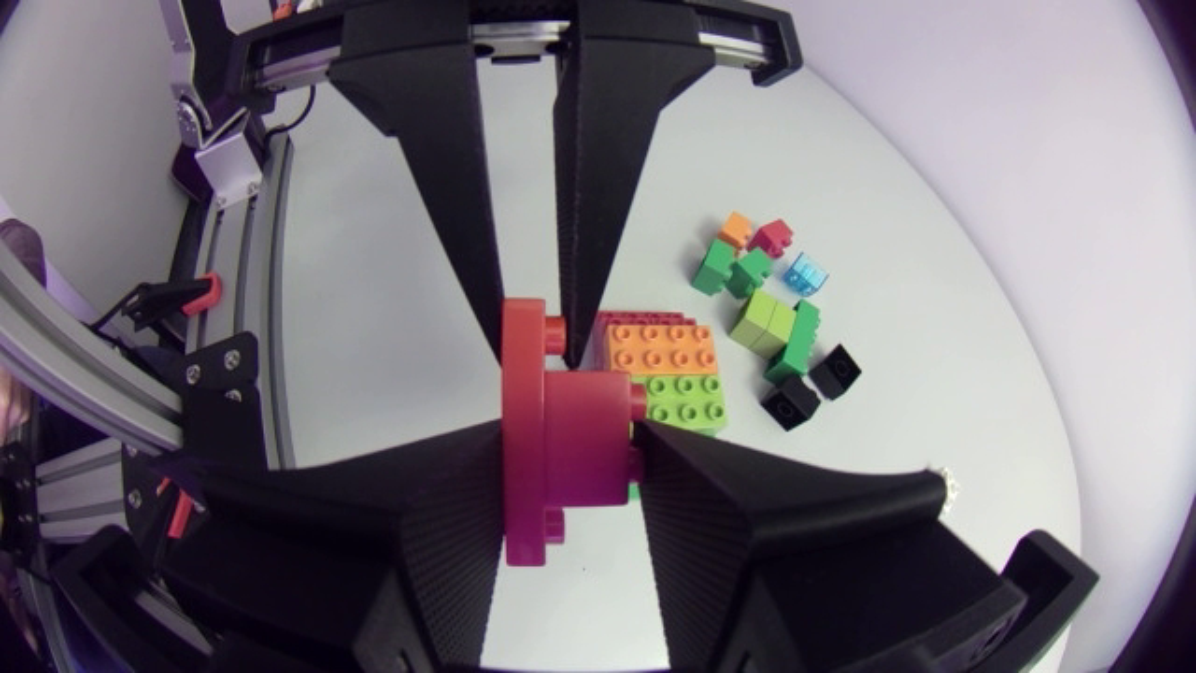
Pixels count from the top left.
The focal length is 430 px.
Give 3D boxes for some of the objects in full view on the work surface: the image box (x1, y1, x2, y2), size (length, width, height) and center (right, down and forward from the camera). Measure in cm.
1. black toy block: [761, 376, 820, 430], [3.5, 1.8, 3.2], [13.4, 4.9, 27.8] cm

